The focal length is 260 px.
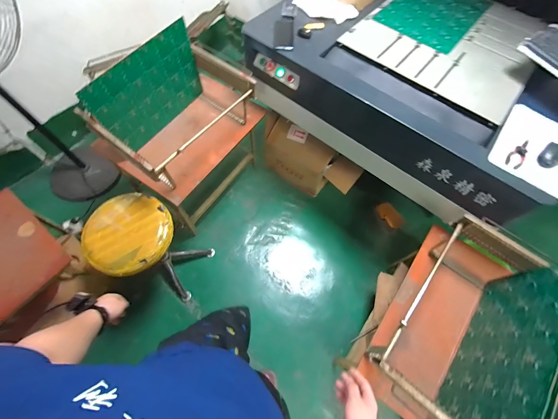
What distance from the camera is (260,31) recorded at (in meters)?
1.023

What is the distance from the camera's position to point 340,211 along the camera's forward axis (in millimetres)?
1613

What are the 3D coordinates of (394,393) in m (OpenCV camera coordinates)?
(0.274, 0.435, 0.615)

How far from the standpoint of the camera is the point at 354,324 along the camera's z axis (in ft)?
4.658

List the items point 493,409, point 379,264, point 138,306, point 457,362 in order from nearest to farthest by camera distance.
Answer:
1. point 493,409
2. point 457,362
3. point 138,306
4. point 379,264

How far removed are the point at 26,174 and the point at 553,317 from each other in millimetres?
2481

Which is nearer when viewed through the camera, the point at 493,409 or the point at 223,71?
the point at 493,409

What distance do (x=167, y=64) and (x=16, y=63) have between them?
0.604 metres

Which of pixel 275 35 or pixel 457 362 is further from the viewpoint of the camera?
pixel 275 35

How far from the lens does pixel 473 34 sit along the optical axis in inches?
41.84

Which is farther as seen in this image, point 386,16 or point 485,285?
point 386,16

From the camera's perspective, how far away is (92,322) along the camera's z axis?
1.620 ft

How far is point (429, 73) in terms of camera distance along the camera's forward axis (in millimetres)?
956

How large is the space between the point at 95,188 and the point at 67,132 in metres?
0.385

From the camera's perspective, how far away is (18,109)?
127.1 centimetres

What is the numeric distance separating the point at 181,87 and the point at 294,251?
102.2cm

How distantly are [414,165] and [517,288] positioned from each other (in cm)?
48.7

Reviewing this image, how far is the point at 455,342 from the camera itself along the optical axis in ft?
2.810

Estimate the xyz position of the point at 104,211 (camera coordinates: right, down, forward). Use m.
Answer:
(-0.669, 0.008, 0.999)

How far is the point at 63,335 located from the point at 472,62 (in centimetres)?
144.7

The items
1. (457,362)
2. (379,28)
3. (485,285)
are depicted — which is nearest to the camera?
(457,362)

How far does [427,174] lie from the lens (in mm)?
919

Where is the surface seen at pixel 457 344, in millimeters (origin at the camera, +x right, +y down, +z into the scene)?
(585, 443, 851)
